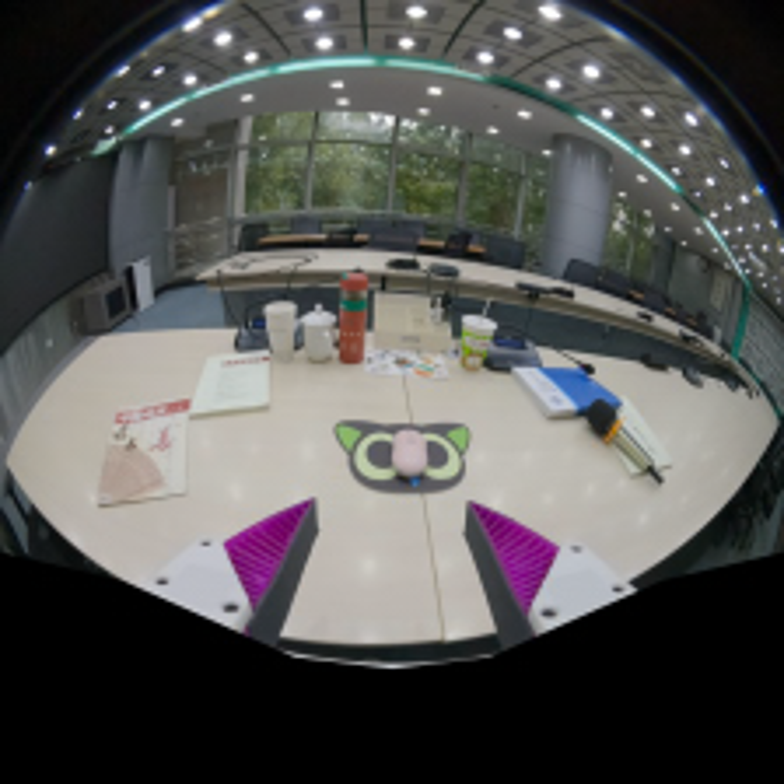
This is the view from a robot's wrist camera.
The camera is 15 inches above the work surface.
